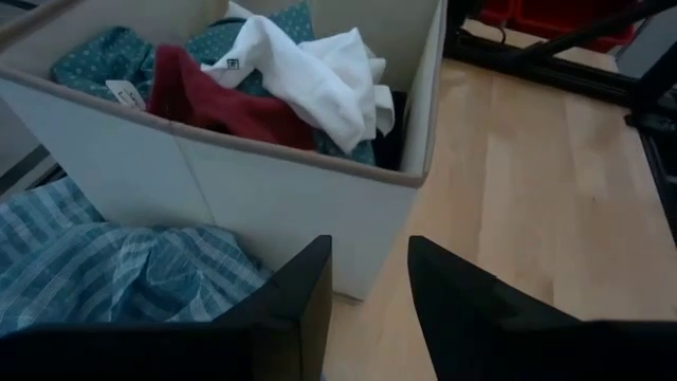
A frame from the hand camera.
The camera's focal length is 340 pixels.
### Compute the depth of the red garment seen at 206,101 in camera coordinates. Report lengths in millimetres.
228 millimetres, roughly.

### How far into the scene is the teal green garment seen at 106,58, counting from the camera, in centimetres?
It's roughly 26.9 centimetres from the lens.

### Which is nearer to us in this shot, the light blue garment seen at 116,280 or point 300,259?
Point 300,259 is closer to the camera.

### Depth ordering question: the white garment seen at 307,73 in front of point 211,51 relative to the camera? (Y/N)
Y

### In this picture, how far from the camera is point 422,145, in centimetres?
About 21.2 centimetres from the camera.

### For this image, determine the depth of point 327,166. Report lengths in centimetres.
Maybe 18.8 centimetres.

